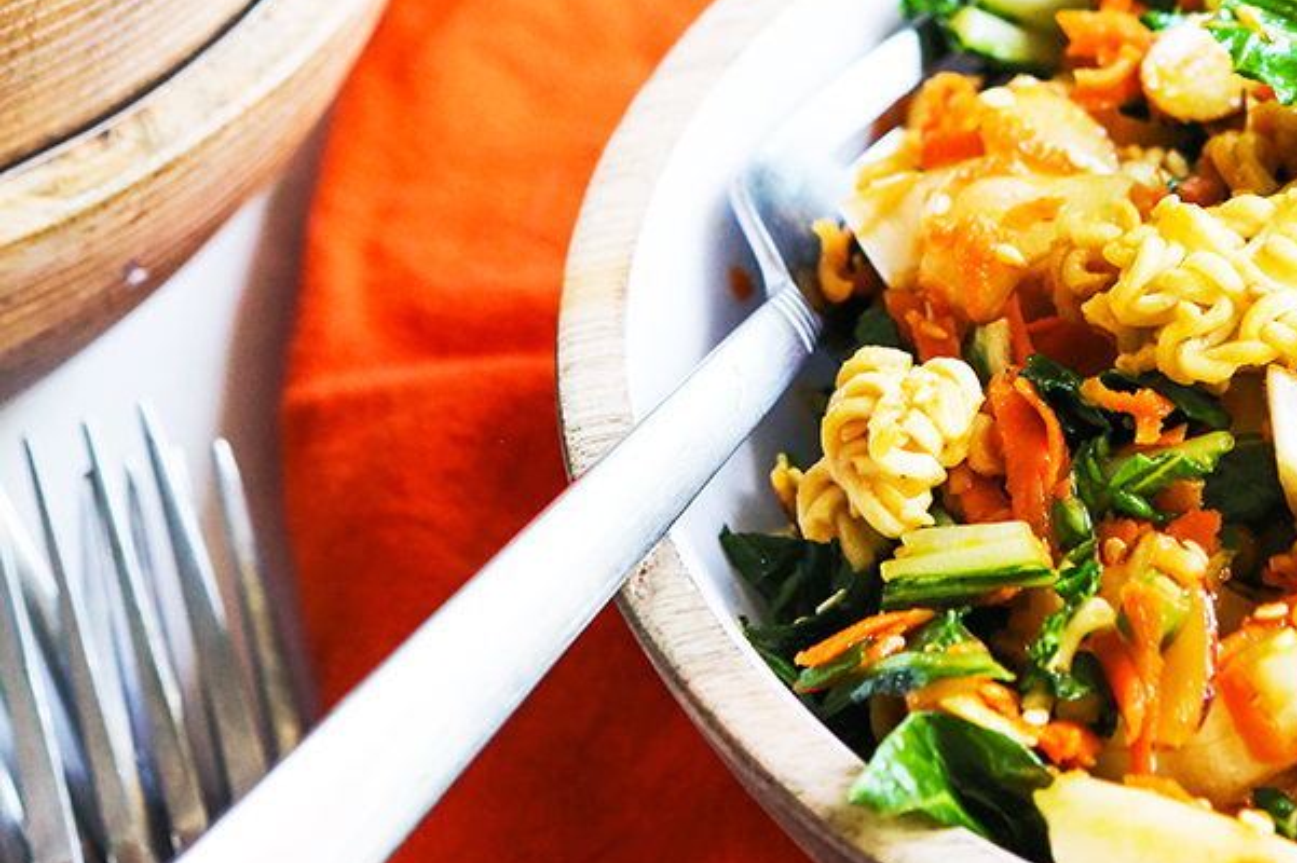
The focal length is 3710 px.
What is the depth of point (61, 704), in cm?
48.0
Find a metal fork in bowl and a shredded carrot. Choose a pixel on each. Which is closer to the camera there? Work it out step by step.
Metal fork in bowl: pixel (424, 702), depth ≈ 40.2 cm
Shredded carrot: pixel (1030, 447), depth ≈ 46.3 cm
Compare the depths: 40.2 < 46.3
Closer to the camera: metal fork in bowl
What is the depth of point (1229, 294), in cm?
45.4
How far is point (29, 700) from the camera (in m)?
0.468
